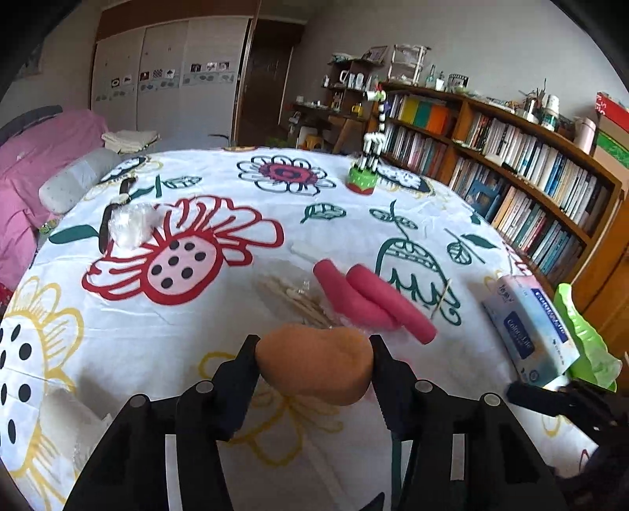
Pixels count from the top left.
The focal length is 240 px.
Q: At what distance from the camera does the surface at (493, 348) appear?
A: The camera is 184 millimetres from the surface at (493, 348).
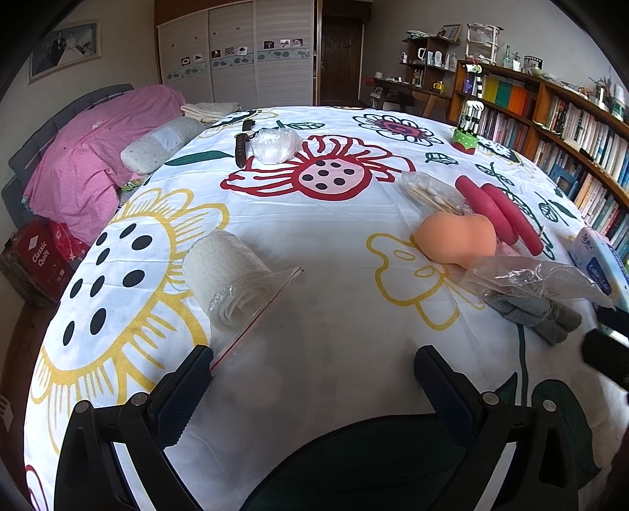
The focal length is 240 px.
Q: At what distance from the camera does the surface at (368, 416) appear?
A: The camera is 95 millimetres from the surface at (368, 416).
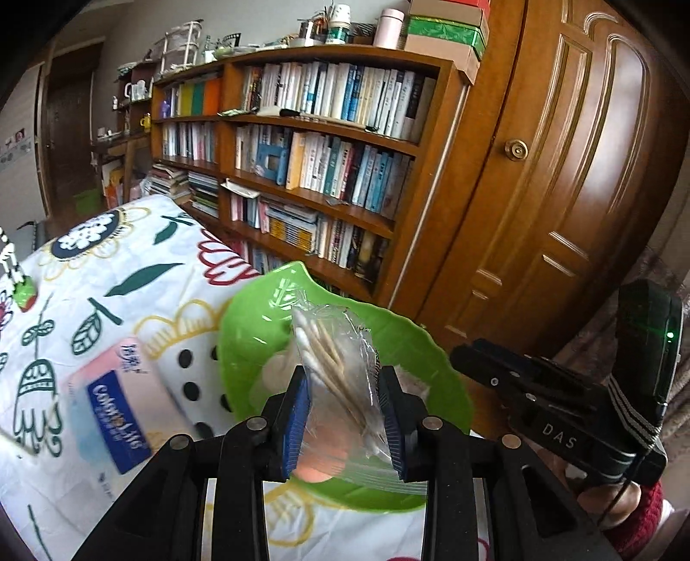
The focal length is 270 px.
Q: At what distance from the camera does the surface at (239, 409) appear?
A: The camera is 153 millimetres from the surface at (239, 409).
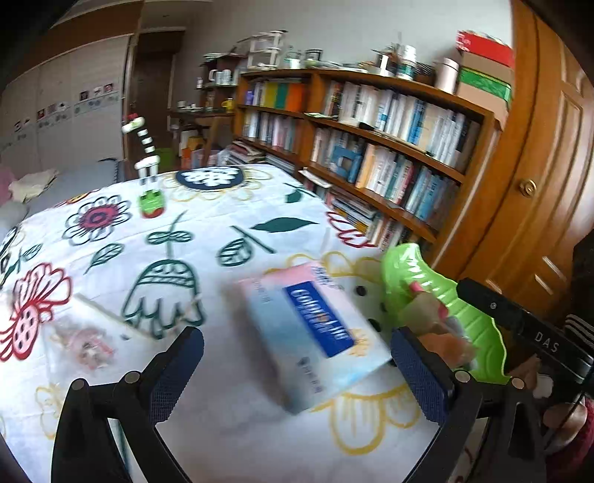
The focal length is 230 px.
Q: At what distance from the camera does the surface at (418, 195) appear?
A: The camera is 796 millimetres from the surface at (418, 195).
